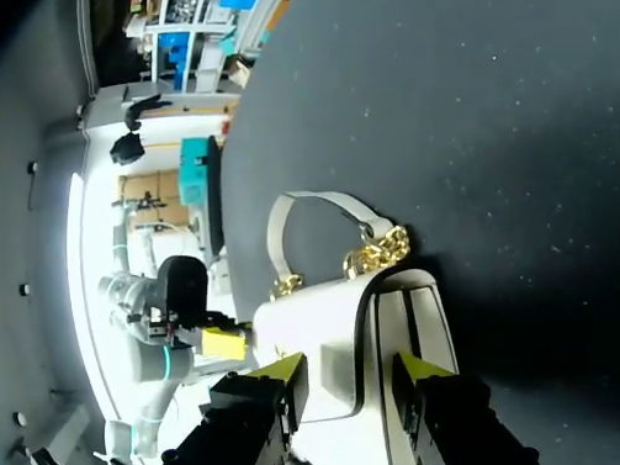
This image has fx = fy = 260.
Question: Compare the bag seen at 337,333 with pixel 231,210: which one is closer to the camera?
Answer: The bag seen at 337,333 is in front.

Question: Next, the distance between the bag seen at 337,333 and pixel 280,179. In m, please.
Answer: The distance is about 0.224 m.

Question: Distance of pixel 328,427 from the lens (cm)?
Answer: Looks like 11.8 cm.

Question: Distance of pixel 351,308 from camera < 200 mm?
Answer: Yes

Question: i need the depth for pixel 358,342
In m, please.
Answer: Maybe 0.096 m.

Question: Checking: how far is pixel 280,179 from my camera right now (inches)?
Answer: I'd estimate 11.9 in.

